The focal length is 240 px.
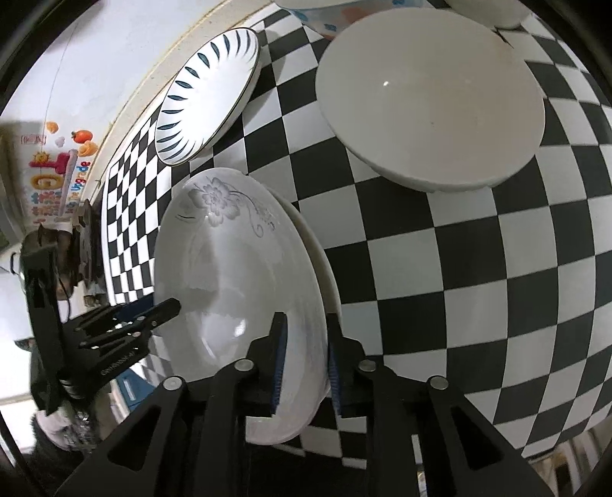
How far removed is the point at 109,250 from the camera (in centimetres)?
40.0

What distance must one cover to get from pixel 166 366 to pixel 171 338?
18.0 cm

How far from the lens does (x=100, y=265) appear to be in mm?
419

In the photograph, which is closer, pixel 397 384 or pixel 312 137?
pixel 397 384

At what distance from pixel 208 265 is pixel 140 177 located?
27.2 centimetres

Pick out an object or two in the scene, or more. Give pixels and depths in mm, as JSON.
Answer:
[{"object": "flower plate", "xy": [229, 275], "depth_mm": 167}, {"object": "tabletop", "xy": [477, 268], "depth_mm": 114}, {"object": "white bowl", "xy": [428, 99], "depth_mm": 114}, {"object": "blue-leaf plate", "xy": [206, 96], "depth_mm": 216}]

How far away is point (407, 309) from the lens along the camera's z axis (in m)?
0.137

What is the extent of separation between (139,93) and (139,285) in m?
0.355

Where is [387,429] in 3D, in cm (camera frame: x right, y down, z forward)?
(2.2, 4.3, 4.6)

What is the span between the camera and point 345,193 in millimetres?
152

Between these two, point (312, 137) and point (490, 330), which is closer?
point (490, 330)

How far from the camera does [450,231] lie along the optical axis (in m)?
0.121

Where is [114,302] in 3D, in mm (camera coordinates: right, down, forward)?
(-435, 97, 410)

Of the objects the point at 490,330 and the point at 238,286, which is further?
the point at 238,286

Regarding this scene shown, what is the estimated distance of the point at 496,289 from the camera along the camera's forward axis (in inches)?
4.24

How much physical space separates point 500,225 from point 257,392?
0.153 metres

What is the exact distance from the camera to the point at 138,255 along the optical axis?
1.038 ft

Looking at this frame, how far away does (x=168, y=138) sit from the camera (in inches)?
9.23
